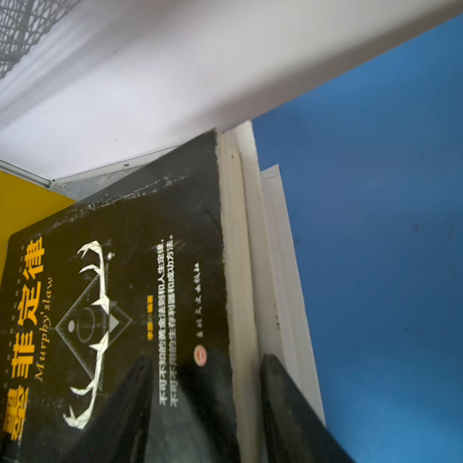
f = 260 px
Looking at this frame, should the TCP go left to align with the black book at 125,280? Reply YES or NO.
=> YES
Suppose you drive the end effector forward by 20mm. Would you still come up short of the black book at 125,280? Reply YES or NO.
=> YES
